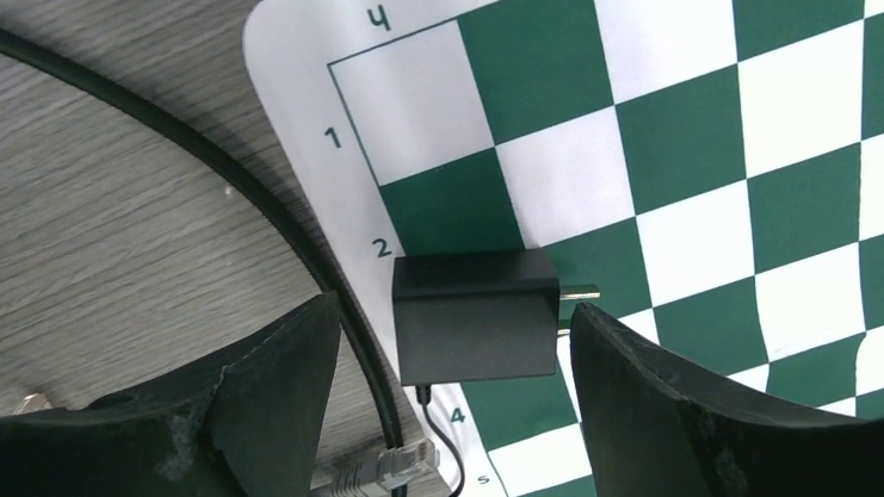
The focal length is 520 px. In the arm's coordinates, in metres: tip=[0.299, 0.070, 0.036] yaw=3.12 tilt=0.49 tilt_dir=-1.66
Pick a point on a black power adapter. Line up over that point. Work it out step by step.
Black power adapter: at (476, 315)
Where the gripper would land: (449, 312)
Error right in the picture ≈ 0.008 m
Error up in the picture ≈ -0.001 m
Picture right, in the arm's axes = (cos(yaw), sin(yaw)) = (cos(3.12), sin(3.12)) = (-1.000, 0.022)
Picture up, in the arm's axes = (-sin(yaw), cos(yaw)) = (-0.022, -1.000)
Move = error right · picture right + error up · picture up = 0.008 · (-1.000, 0.022) + (-0.001) · (-0.022, -1.000) = (-0.008, 0.001) m
New position = tip + move = (0.299, 0.070) + (-0.008, 0.001) = (0.291, 0.071) m
Length of the move = √((-0.008)² + 0.001²) = 0.008 m
Lined up to begin with (within 0.02 m)? 0.008 < 0.02, so yes
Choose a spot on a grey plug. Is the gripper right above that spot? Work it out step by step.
Grey plug: at (383, 472)
Where the gripper would land: (449, 312)
Error right in the picture ≈ -0.024 m
Error up in the picture ≈ -0.073 m
Picture right, in the arm's axes = (cos(yaw), sin(yaw)) = (cos(3.12), sin(3.12)) = (-1.000, 0.022)
Picture up, in the arm's axes = (-sin(yaw), cos(yaw)) = (-0.022, -1.000)
Move = error right · picture right + error up · picture up = -0.024 · (-1.000, 0.022) + (-0.073) · (-0.022, -1.000) = (0.026, 0.072) m
New position = tip + move = (0.299, 0.070) + (0.026, 0.072) = (0.325, 0.142) m
Length of the move = √(0.026² + 0.072²) = 0.077 m
Lined up (within 0.02 m)? 0.077 ≥ 0.02, so no
